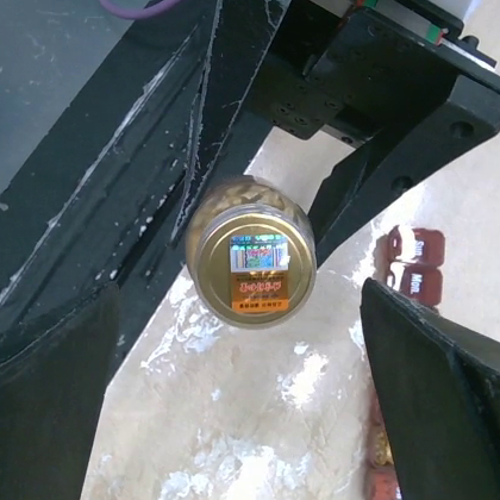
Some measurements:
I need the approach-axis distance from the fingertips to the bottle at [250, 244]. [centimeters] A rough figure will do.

1 centimeter more.

